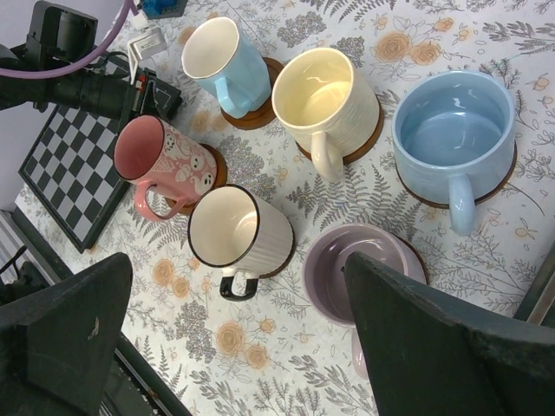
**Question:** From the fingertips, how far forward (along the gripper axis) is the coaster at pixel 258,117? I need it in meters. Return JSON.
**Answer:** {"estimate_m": 0.351}

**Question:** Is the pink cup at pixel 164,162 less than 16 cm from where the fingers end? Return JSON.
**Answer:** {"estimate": false}

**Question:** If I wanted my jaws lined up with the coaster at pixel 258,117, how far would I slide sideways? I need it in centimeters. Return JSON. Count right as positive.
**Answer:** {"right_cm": 2.6}

